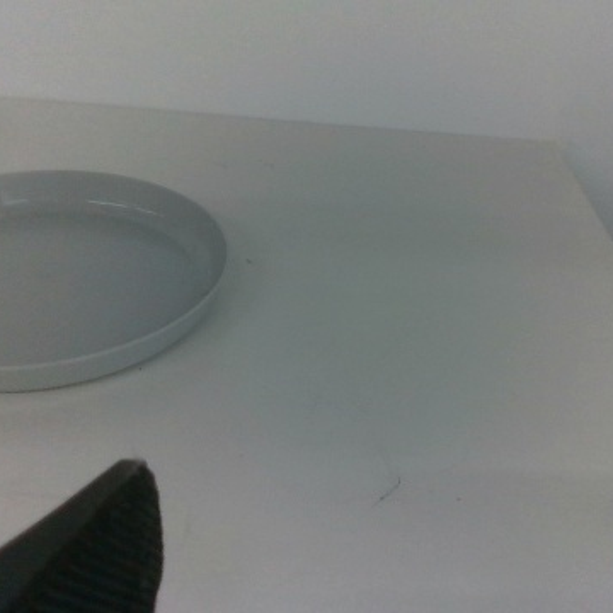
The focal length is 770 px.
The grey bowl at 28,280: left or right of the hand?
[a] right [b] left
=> b
